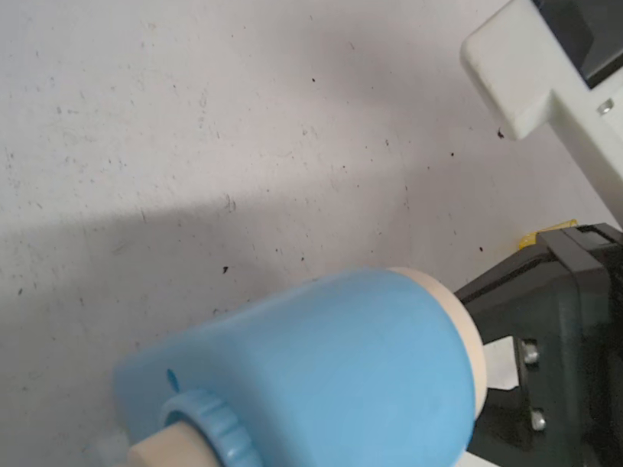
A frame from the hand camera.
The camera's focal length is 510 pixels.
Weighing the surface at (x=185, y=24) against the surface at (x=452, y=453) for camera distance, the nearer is the surface at (x=452, y=453).
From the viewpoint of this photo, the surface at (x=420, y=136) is 0.283 m away.
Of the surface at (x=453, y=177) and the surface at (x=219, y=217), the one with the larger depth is the surface at (x=453, y=177).
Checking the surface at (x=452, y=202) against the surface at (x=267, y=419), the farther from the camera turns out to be the surface at (x=452, y=202).
